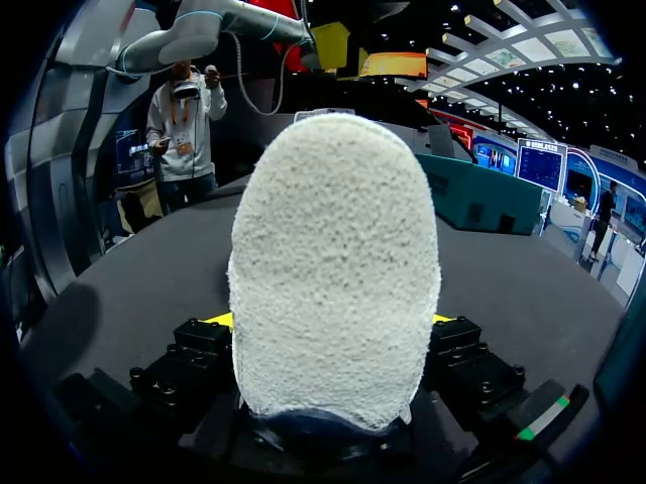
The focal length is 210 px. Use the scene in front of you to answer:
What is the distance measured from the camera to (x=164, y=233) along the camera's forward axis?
0.290 meters

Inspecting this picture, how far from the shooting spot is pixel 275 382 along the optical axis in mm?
50

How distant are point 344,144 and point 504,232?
540 millimetres

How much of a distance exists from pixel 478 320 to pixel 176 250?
37.1 centimetres

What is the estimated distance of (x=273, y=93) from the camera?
7.127 feet

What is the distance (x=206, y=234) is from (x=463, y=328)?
1.112 ft

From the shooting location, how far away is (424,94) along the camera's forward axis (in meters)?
5.015

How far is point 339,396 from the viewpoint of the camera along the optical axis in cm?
4.7

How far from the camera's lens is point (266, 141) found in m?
2.351

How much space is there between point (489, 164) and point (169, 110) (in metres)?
7.692

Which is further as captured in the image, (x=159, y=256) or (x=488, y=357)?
(x=159, y=256)

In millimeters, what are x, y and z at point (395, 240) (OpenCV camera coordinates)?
(18, 2, 52)

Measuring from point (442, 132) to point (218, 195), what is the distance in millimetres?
858

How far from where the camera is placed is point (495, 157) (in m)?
4.994

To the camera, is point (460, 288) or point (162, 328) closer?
point (162, 328)

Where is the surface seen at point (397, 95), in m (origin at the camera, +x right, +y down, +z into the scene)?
(0.908, -1.740, 2.187)

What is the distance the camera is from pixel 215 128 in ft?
7.410

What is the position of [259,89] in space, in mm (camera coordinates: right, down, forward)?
(-818, -1799, 2148)

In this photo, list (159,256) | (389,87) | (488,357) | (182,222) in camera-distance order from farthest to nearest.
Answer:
(389,87) → (182,222) → (159,256) → (488,357)

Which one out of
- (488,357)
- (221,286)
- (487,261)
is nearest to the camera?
(488,357)

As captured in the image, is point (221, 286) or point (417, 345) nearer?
point (417, 345)

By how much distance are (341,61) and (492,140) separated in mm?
8016

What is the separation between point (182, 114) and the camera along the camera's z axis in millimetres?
837
